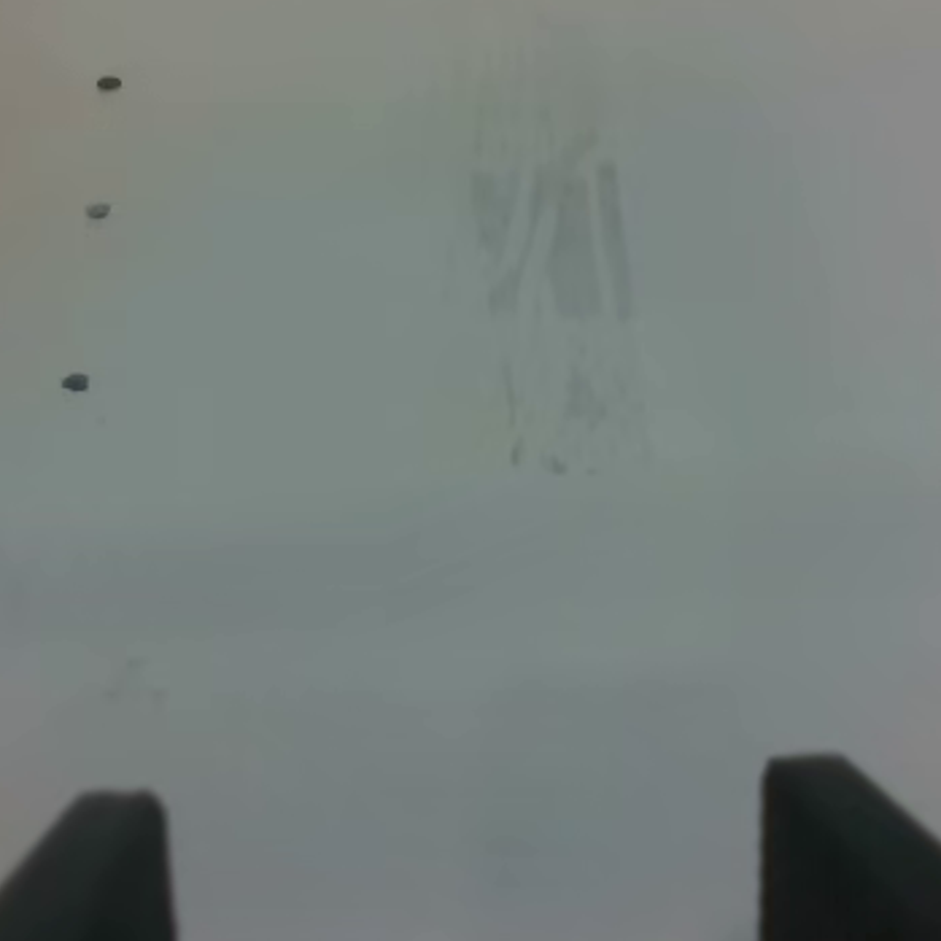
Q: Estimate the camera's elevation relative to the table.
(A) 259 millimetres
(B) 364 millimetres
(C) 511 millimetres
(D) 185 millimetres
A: (B)
